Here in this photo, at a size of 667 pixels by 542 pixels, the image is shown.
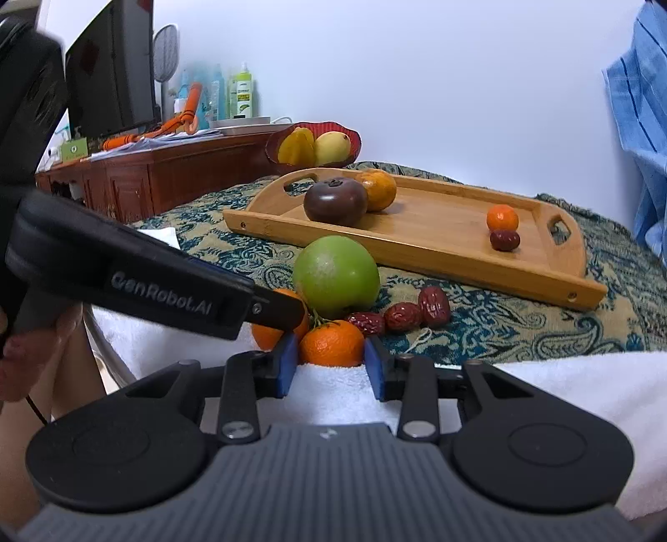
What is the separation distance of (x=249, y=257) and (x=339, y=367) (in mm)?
186

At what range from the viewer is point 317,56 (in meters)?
0.768

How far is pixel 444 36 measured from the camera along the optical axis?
0.589 meters

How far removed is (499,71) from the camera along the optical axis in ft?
1.860

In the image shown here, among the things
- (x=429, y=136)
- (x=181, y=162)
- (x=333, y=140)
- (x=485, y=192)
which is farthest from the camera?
(x=429, y=136)

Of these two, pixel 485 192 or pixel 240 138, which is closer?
pixel 485 192

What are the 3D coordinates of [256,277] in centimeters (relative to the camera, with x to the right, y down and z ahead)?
(-6.2, 0.9, 25.6)

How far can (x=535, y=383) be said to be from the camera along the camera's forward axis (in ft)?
0.421

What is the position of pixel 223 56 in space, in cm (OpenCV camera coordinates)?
(-39.4, -76.9, 89.8)

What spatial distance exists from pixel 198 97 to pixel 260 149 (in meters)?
0.205

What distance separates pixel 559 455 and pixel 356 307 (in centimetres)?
16.0

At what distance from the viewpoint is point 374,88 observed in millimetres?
740

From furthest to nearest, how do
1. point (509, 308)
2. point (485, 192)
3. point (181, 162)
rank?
point (181, 162)
point (485, 192)
point (509, 308)

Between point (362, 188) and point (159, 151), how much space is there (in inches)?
15.94

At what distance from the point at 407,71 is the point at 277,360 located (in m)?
0.821

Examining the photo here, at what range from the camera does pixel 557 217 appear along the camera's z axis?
30.0cm

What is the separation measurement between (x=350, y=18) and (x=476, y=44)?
0.357 meters

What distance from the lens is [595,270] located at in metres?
0.243

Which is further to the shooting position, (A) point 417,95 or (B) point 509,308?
(A) point 417,95

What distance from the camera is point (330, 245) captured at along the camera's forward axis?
0.650 feet

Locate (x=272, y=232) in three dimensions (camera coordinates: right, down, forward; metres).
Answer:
(-0.059, -0.034, 0.306)

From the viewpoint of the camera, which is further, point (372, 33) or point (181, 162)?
point (372, 33)

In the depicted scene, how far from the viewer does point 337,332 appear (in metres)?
0.137
